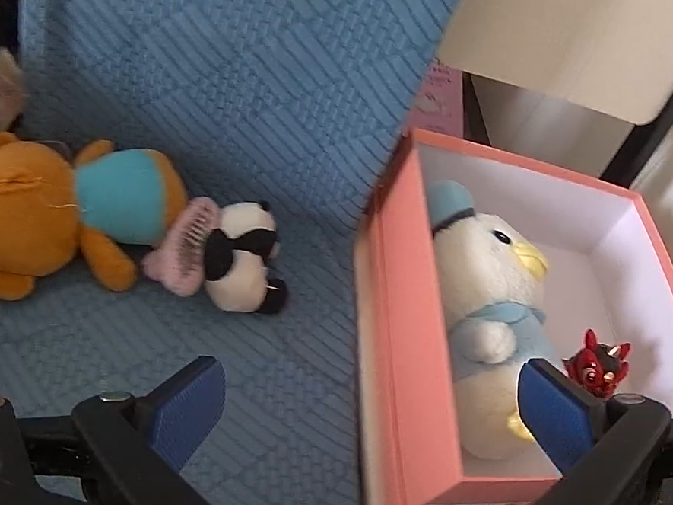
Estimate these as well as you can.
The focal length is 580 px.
Listing the white duck plush at (x=488, y=281) and the small panda plush at (x=244, y=265) by position from left to right, someone accidentally reversed the order. Which ended up last, the small panda plush at (x=244, y=265) or the white duck plush at (x=488, y=281)? The small panda plush.
If you stood in front of the camera looking at it, would the orange bear plush at (x=62, y=212) be on your right? Yes.
If the arms must not cross, with one working from the image's left and the other from its right, which object goes to the right arm, the small panda plush at (x=244, y=265) or the orange bear plush at (x=62, y=212)? The small panda plush.
Turned upside down by a half turn, would the image show the white duck plush at (x=488, y=281) in its right half? No.
